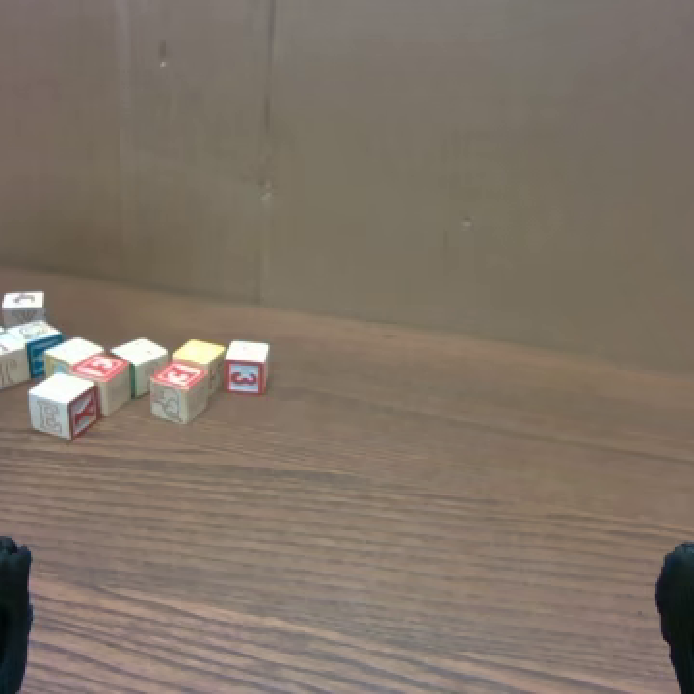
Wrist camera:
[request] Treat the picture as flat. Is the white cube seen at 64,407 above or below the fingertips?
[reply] The white cube seen at 64,407 appears above the fingertips in the picture.
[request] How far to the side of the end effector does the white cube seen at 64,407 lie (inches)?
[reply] 7.5 in to the left, approximately.
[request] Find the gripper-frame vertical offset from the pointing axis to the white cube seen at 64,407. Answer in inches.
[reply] It's 5.1 in down.
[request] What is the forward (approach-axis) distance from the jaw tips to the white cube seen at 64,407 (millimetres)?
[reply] Around 270 mm forward.
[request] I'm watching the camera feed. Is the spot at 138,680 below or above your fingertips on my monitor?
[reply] The spot at 138,680 appears below the fingertips in the picture.
